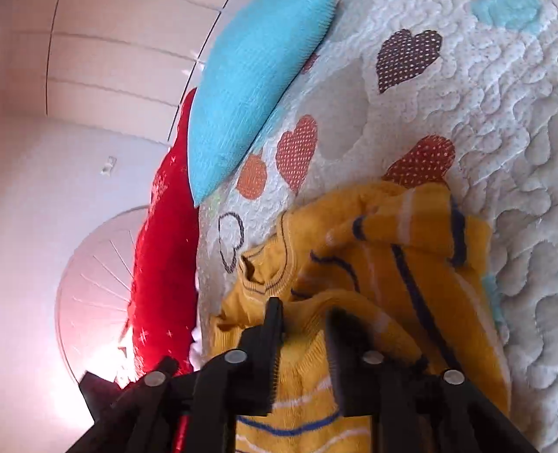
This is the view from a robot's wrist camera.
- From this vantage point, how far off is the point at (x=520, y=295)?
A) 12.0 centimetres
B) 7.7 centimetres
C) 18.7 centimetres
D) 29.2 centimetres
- B) 7.7 centimetres
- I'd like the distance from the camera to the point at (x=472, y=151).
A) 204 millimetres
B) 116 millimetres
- B) 116 millimetres
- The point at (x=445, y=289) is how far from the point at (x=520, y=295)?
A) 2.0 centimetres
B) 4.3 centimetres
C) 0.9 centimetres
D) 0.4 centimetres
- B) 4.3 centimetres
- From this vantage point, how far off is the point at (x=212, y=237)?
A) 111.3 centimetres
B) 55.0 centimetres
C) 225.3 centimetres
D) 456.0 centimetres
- B) 55.0 centimetres
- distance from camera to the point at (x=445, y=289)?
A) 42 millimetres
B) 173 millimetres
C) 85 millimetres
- C) 85 millimetres
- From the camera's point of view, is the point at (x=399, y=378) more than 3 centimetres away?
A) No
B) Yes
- B) Yes
